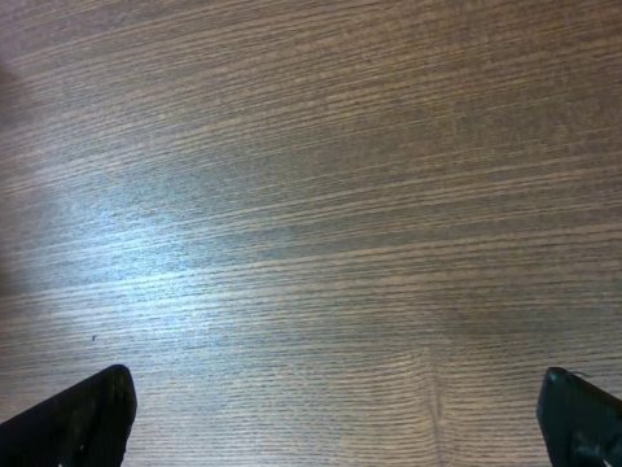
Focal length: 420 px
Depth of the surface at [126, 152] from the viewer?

221 millimetres

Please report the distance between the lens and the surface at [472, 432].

169 millimetres

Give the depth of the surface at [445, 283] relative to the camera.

174 millimetres

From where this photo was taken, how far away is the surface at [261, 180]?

199 millimetres

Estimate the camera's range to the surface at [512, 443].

164 millimetres

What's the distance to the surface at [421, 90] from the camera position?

179 millimetres

